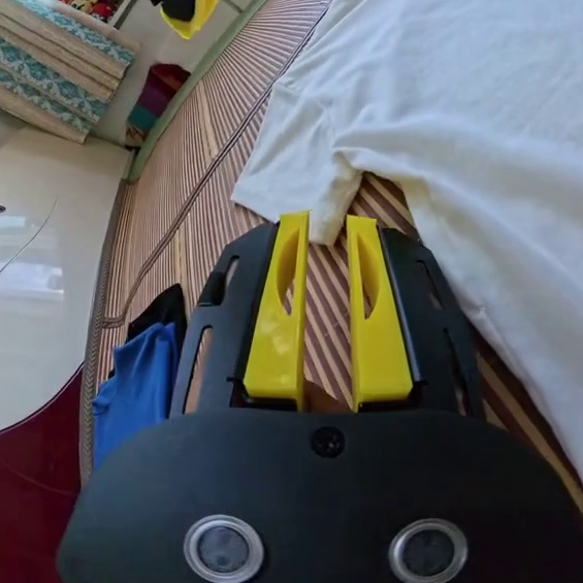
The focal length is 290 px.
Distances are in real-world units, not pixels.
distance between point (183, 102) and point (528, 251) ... 136.5 cm
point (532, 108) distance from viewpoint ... 12.4 cm
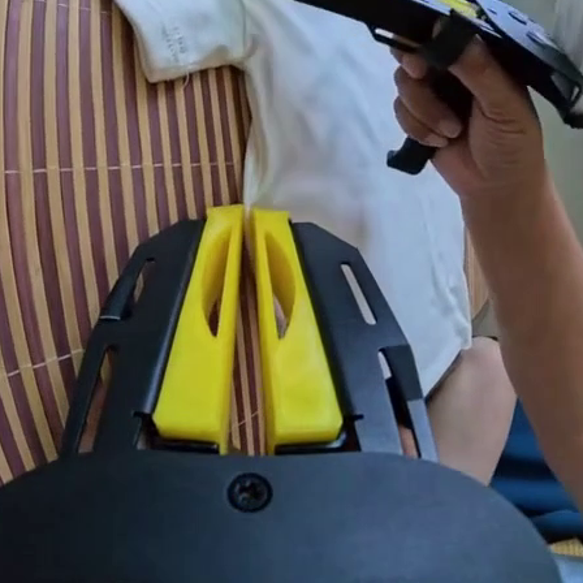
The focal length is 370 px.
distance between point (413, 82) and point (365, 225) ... 18.6 cm
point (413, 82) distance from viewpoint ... 20.3 cm
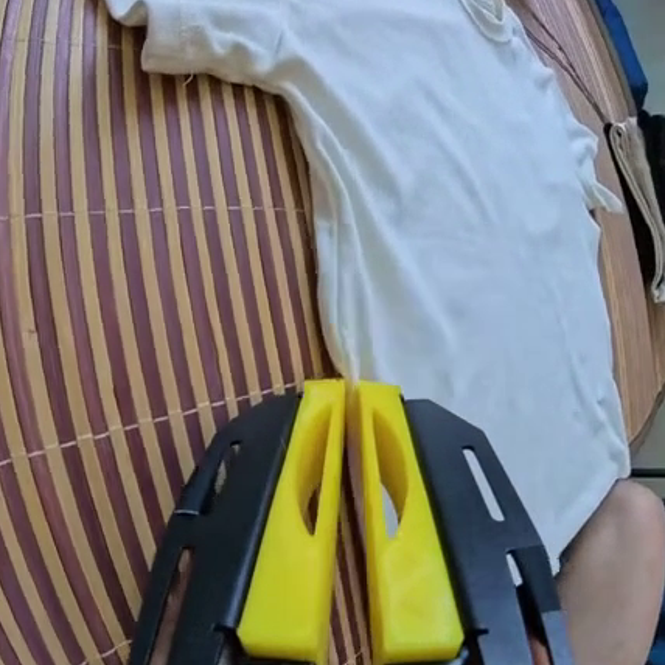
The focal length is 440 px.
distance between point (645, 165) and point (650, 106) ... 100.1 cm
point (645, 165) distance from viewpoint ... 93.7 cm
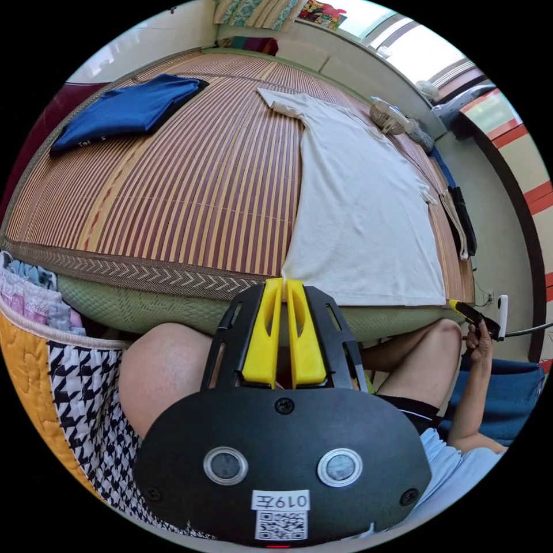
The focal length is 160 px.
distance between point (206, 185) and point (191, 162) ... 7.6 cm
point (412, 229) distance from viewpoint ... 51.7 cm
